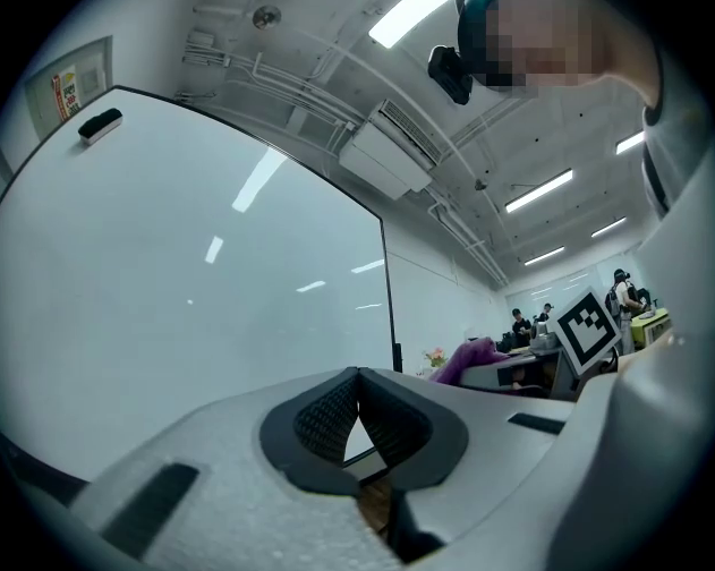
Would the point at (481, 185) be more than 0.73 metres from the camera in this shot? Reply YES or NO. YES
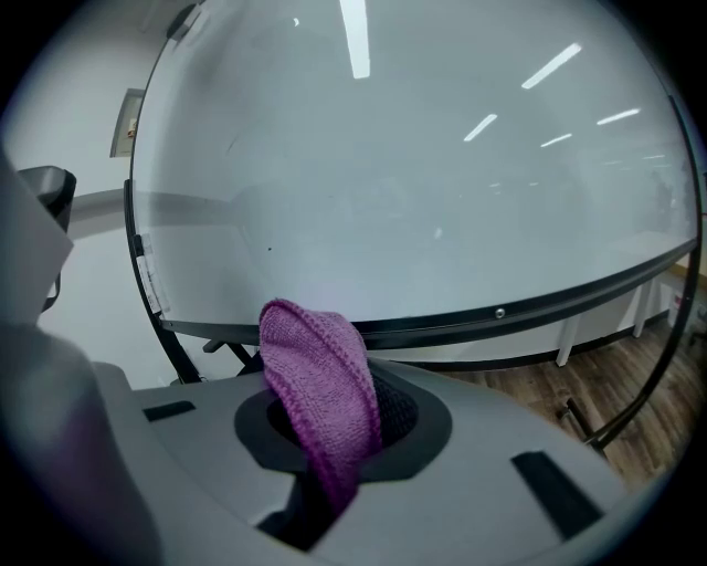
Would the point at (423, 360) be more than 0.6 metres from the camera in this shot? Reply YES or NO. YES
